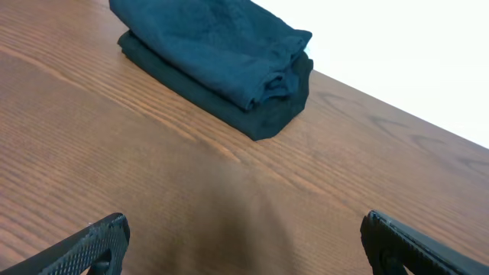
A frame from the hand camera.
Looking at the image, how far left or right of the fingertips is the dark garment located at 260,122? Round it.
right 2 cm
What's the z-distance of the dark garment located at 260,122 from the camera? Round it.
roughly 34 cm
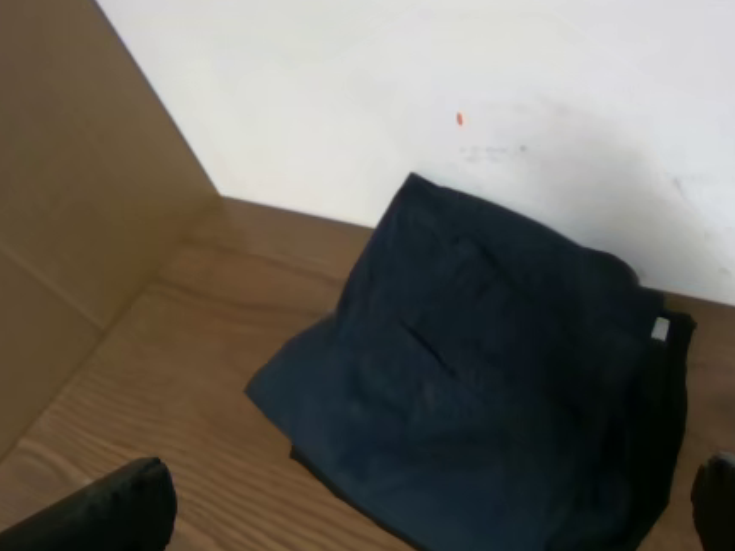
Looking at the image, how far left or right of the fingertips is the dark garment located at 474,400? Round it.
right 3 cm
What's the z-distance of the dark garment located at 474,400 from the camera? Round it.
roughly 42 cm
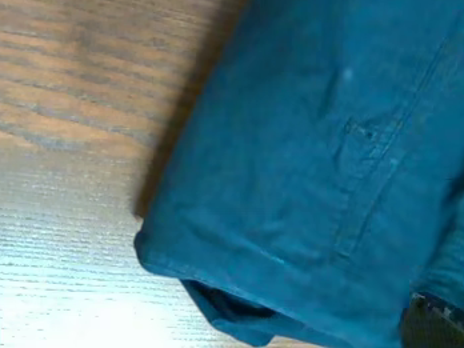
Looking at the image, how far left or right of the fingertips is the dark garment located at 396,112? Round it.
right 13 cm
What's the z-distance of the dark garment located at 396,112 from the camera? Round it.
roughly 28 cm
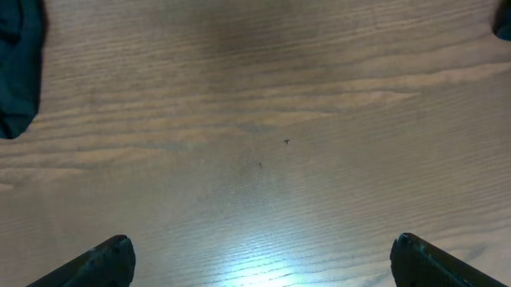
Looking at the image, how far left or right of the fingertips is the dark garment located at 3,21? Round it.
left 26 cm
What's the z-distance of the dark garment located at 3,21 from the camera? Round it.
roughly 30 cm
